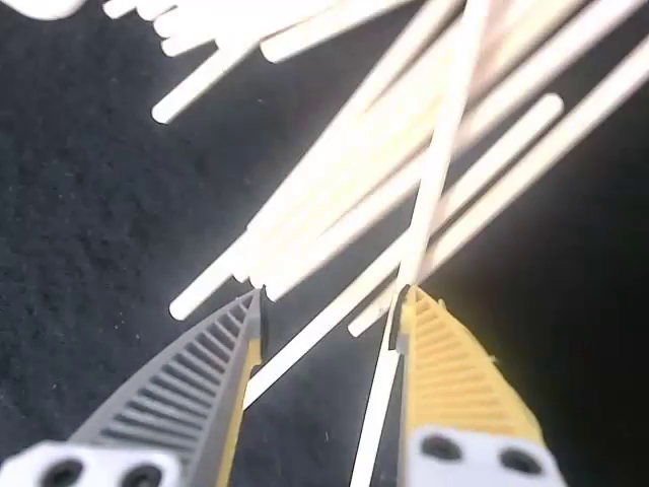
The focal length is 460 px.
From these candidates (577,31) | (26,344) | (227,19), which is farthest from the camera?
(26,344)

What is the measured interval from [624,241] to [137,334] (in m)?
0.158

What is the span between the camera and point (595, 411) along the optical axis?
129 millimetres

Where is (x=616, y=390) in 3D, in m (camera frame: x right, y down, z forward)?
(0.083, 0.042, 0.127)

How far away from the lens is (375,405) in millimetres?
147

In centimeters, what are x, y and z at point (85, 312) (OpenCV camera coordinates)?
(-8.5, 2.8, 17.3)

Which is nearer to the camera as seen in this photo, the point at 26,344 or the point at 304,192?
the point at 304,192

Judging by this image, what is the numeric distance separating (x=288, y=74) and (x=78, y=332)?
0.400ft

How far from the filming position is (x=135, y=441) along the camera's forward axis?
7.8 cm

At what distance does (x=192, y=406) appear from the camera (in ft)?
0.286

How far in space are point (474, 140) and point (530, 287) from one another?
0.148 feet

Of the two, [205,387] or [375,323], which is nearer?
[205,387]

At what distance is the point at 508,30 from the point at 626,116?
0.127ft

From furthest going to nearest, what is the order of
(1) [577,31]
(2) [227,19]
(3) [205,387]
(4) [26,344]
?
(4) [26,344] → (2) [227,19] → (1) [577,31] → (3) [205,387]

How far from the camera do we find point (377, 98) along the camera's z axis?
138 millimetres

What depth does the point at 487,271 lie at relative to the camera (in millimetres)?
135

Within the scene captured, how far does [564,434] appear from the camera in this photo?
0.132 metres

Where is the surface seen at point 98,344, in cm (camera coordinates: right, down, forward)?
(-8.0, 4.0, 17.2)

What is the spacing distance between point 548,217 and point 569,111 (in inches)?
1.15

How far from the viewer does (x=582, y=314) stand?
129 mm

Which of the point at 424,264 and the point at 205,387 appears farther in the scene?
the point at 424,264

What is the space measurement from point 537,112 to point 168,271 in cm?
12.7

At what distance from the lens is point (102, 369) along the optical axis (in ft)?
0.566
